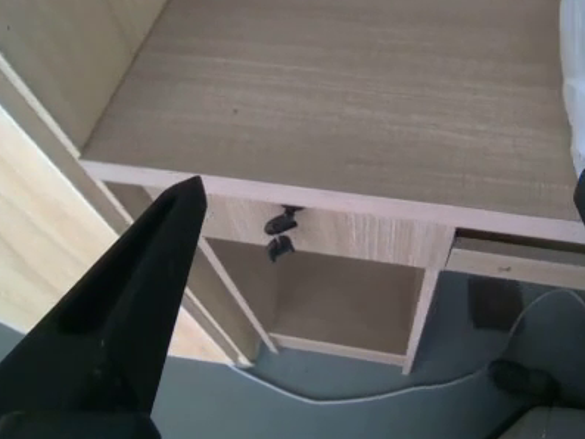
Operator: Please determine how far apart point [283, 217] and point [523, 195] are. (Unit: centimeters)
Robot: I get 18.3 centimeters.
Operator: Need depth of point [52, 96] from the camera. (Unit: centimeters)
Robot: It's 36.2 centimeters away.
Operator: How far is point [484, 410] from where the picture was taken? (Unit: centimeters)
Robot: Point [484, 410] sits about 84.7 centimeters away.
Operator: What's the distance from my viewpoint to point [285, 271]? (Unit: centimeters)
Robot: Roughly 92.8 centimeters from the viewpoint.
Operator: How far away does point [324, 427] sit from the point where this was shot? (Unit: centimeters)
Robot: The camera is 87.7 centimeters from point [324, 427].
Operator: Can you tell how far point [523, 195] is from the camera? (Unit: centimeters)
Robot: Approximately 32.8 centimeters.
